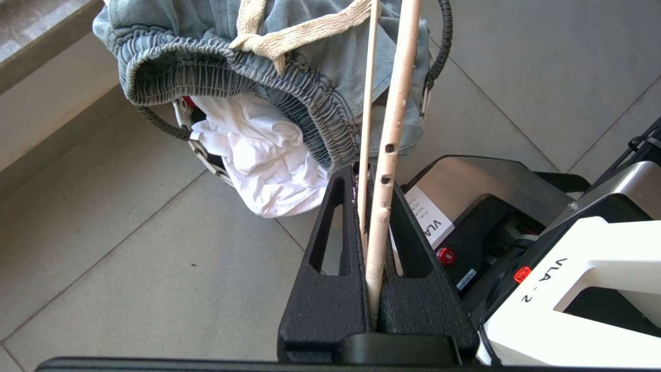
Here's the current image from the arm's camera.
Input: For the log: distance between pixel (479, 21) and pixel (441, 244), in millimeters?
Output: 669 mm
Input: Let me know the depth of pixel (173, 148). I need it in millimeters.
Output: 796 mm
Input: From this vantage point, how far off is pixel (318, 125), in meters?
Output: 0.384 m
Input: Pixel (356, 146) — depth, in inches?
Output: 16.7 in
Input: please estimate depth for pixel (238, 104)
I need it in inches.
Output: 17.0 in
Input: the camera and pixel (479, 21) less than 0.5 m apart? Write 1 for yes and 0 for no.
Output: 0
